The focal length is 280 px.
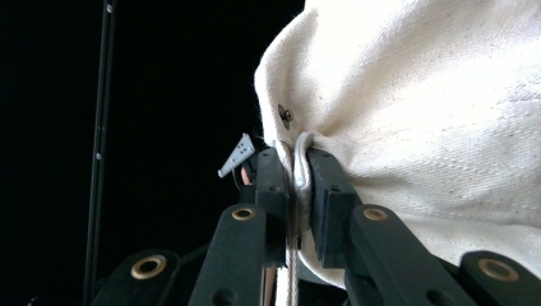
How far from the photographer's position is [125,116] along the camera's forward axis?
1061mm

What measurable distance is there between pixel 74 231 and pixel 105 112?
1.505ft

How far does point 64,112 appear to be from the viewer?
95.8cm

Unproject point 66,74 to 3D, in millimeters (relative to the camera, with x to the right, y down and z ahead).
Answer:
(-698, -269, 946)

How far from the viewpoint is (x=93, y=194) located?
1031 mm

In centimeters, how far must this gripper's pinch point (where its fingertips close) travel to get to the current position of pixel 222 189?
124.9

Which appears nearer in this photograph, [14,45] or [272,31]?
[14,45]

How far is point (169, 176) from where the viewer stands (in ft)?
3.901

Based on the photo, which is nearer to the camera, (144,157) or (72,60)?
(72,60)

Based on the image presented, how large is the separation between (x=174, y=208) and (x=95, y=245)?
1.045ft

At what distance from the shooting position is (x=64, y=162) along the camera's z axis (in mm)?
980

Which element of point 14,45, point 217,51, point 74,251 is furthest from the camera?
point 217,51

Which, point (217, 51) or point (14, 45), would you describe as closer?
point (14, 45)

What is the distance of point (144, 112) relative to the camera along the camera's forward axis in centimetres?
109.8

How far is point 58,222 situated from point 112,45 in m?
0.674

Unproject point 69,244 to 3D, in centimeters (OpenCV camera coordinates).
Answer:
(-74.7, 34.1, 102.5)

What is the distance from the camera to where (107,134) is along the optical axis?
103.7 centimetres

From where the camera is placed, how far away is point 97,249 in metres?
1.063

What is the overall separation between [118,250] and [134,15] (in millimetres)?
921

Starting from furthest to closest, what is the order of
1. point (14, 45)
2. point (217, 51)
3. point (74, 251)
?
point (217, 51) > point (74, 251) > point (14, 45)

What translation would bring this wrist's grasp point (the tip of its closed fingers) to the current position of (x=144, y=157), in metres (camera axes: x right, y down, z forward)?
(-0.516, 0.013, 1.009)

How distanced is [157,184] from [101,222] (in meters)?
0.246

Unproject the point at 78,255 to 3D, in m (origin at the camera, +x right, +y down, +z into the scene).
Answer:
(-0.729, 0.392, 1.047)

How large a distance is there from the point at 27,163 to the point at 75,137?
0.165 meters

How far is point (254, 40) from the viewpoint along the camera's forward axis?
1313mm

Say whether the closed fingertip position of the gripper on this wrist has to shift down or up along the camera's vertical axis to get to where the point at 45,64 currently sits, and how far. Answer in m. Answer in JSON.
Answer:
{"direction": "up", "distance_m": 0.300}
